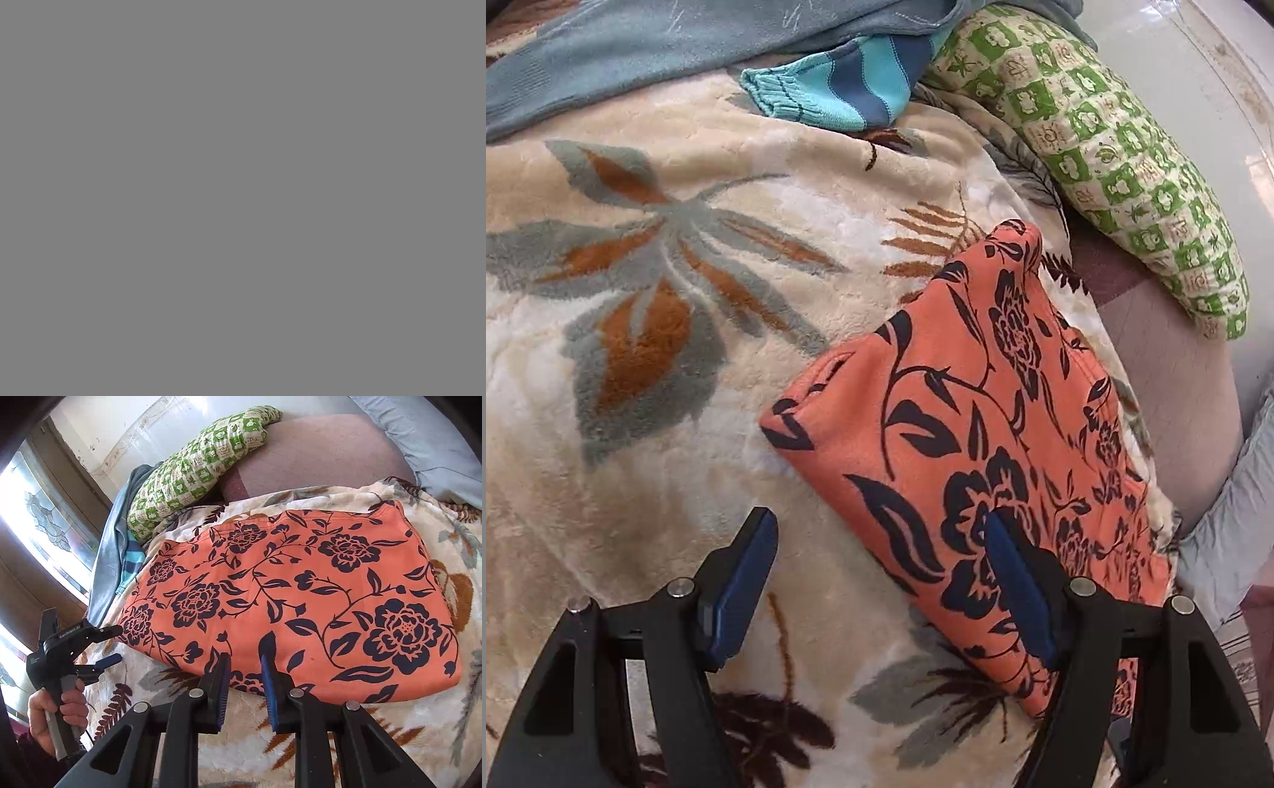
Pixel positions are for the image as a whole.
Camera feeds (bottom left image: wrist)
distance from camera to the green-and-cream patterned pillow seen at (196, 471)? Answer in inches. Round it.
14 in
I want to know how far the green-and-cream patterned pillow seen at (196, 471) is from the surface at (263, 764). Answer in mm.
547 mm
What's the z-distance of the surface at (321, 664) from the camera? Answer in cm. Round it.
14 cm
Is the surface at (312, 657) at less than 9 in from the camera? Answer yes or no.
yes
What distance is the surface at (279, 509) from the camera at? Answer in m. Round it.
0.32 m
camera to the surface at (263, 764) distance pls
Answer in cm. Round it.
12 cm
